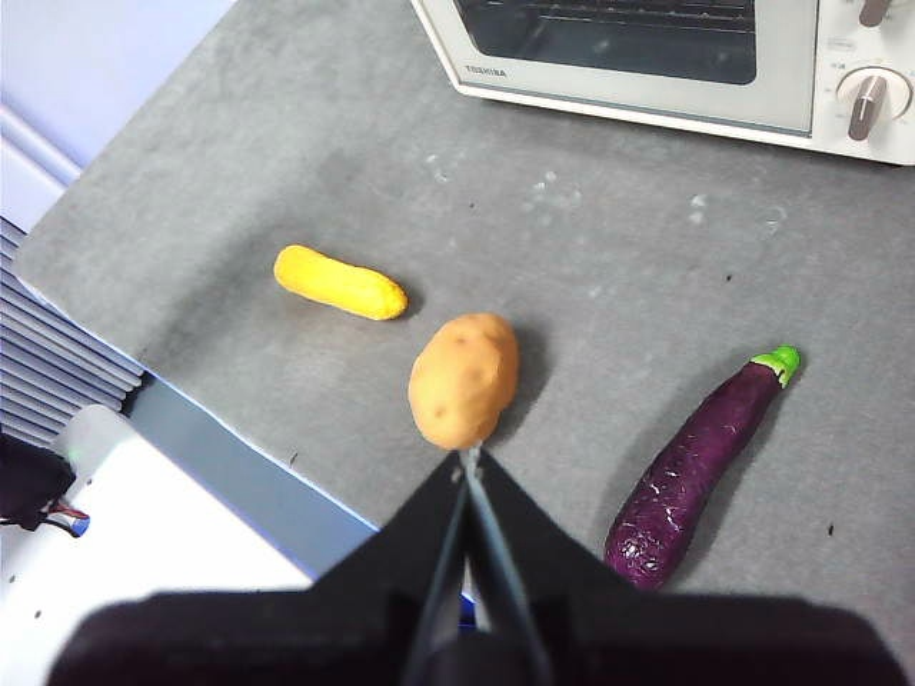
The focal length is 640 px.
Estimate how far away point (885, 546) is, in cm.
31.9
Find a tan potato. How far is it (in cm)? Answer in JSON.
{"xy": [465, 370], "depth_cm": 39.2}
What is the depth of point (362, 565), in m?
0.085
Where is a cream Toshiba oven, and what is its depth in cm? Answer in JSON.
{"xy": [811, 75], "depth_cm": 36.4}
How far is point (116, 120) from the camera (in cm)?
135.4
